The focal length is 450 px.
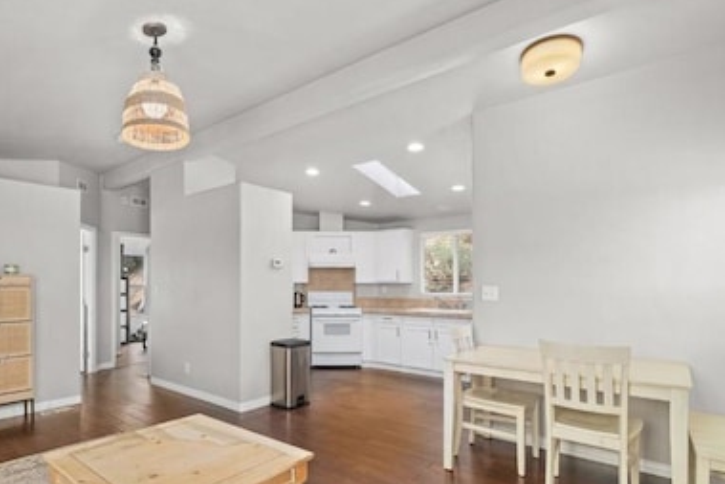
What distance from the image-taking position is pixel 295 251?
756cm

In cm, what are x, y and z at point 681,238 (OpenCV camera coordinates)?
(201, 1, 350)

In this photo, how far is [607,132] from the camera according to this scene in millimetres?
3765

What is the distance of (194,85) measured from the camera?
343 centimetres

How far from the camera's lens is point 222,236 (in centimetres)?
462

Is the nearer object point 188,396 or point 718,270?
point 718,270

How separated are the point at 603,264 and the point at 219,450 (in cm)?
301

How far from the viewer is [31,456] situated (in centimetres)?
284

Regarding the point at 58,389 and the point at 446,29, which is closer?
the point at 446,29

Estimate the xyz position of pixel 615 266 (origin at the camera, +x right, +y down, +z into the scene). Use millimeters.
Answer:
(1718, 211, 3673)

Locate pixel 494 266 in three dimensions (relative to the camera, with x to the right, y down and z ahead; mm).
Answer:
(1027, 237, 4097)

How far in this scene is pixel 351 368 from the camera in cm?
690

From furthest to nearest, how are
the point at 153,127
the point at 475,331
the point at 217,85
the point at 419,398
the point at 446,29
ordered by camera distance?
the point at 419,398 > the point at 475,331 > the point at 217,85 > the point at 446,29 > the point at 153,127

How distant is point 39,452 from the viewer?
2933 millimetres

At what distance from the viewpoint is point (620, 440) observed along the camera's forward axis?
269 cm

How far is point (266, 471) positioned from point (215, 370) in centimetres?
293

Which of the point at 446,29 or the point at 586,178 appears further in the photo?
the point at 586,178

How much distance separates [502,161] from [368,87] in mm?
1425

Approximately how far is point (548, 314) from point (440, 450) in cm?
134

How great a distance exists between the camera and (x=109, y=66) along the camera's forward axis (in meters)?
2.93

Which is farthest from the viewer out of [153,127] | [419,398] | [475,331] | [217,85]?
[419,398]

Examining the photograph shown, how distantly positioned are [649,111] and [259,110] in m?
2.84

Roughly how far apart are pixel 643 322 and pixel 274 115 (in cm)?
314
